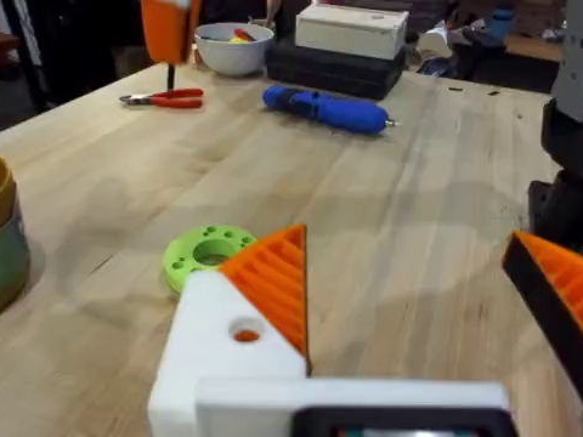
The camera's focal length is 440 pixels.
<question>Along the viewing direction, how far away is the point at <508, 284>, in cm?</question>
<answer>41</answer>
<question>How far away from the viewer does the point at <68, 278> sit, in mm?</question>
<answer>400</answer>
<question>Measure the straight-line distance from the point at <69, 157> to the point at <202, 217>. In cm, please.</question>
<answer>23</answer>
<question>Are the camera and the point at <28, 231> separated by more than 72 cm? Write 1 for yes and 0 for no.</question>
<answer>0</answer>
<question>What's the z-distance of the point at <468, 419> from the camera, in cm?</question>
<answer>11</answer>
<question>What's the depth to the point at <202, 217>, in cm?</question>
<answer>48</answer>
